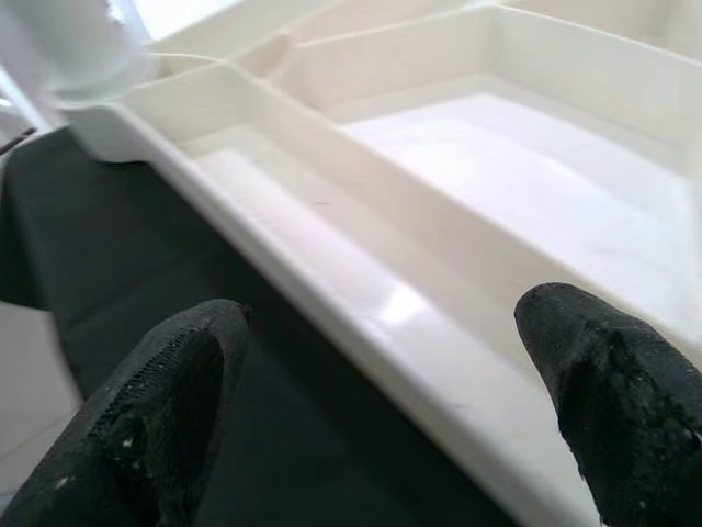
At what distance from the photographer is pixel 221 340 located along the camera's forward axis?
0.272ft

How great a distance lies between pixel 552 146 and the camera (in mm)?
211

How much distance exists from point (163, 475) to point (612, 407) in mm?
69

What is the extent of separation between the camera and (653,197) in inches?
7.20

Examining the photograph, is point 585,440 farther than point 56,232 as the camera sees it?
No

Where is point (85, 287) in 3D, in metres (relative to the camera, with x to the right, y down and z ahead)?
(-0.125, 0.013, 0.206)

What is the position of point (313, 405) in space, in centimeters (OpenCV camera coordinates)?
(-1.3, 4.9, 14.7)

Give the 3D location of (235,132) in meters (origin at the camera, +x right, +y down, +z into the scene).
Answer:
(-0.062, -0.067, 0.235)

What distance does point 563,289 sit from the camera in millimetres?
93

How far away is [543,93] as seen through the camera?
0.766ft

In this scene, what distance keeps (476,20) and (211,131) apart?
15.4 cm

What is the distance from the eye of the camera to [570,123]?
219mm

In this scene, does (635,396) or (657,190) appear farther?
(657,190)

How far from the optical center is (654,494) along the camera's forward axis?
60 mm

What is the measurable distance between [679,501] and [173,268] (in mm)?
193

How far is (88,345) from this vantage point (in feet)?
0.607

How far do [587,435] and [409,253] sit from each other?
0.104 meters

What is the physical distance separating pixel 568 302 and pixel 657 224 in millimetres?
118

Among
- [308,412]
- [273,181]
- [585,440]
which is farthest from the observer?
[273,181]

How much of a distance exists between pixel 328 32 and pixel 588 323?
0.212 metres

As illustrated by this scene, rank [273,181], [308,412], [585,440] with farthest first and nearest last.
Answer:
[273,181] > [308,412] > [585,440]

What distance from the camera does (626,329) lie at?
0.072 meters

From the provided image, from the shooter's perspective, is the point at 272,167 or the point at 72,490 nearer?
the point at 72,490
